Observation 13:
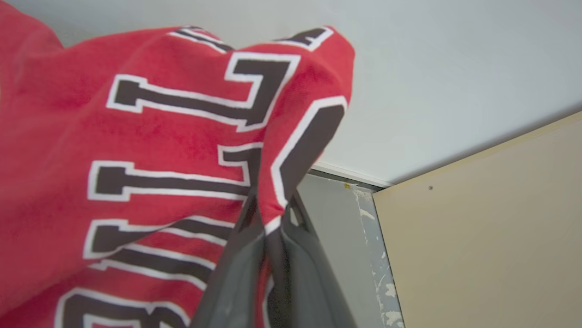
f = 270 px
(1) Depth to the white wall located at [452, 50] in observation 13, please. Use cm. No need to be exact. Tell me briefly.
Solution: About 39 centimetres.
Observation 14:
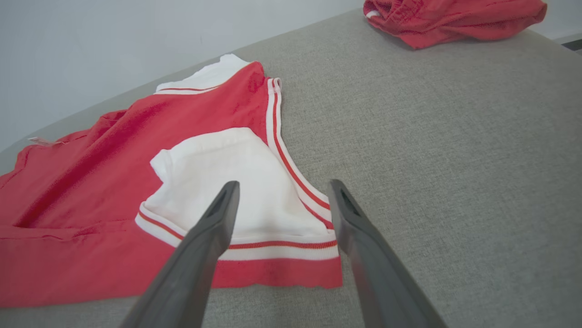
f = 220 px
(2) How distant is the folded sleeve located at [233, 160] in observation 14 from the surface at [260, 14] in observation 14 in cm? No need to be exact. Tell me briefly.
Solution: Approximately 49 centimetres.
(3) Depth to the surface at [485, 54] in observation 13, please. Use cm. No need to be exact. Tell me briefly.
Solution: 39 centimetres from the camera.
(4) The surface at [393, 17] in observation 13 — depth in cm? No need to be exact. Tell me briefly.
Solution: 34 centimetres.
